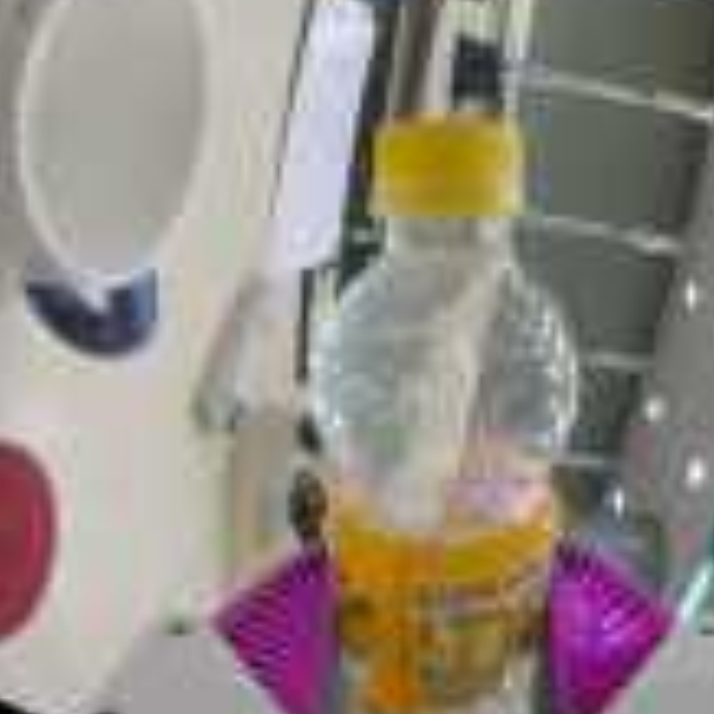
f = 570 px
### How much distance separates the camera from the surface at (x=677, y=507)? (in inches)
163.7 in.

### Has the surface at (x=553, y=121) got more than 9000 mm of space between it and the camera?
No.

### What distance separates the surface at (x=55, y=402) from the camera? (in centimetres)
23.4 cm or so.

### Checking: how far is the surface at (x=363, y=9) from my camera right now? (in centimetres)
Roughly 55.4 cm.

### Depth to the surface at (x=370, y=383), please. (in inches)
Approximately 3.8 in.

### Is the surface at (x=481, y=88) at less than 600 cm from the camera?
Yes.

